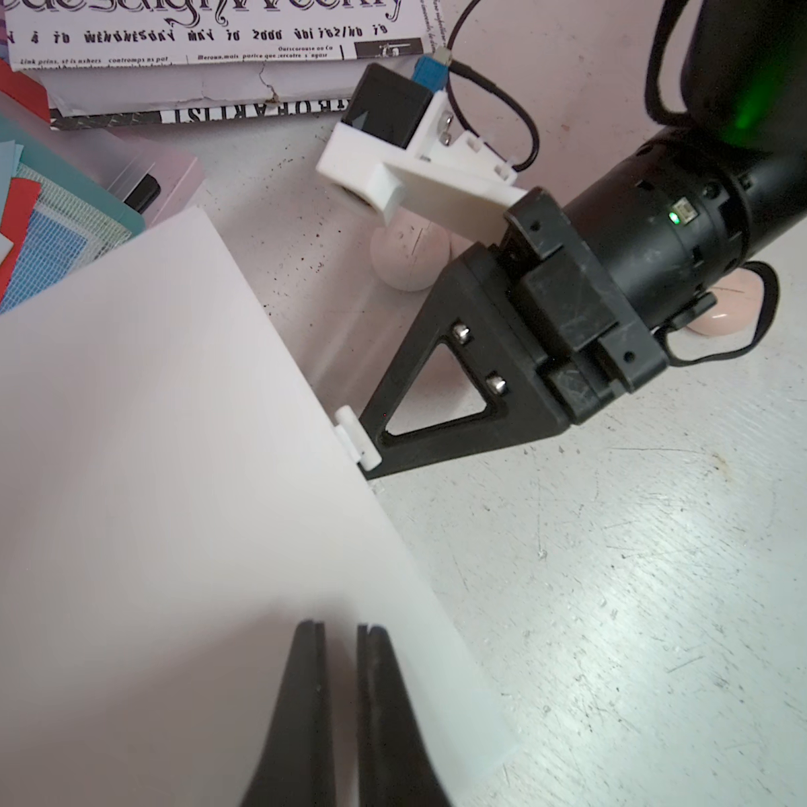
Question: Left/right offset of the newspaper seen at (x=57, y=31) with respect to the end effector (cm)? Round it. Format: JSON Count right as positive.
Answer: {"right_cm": -17}

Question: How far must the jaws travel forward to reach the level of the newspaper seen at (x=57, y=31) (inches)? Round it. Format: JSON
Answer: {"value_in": 9}

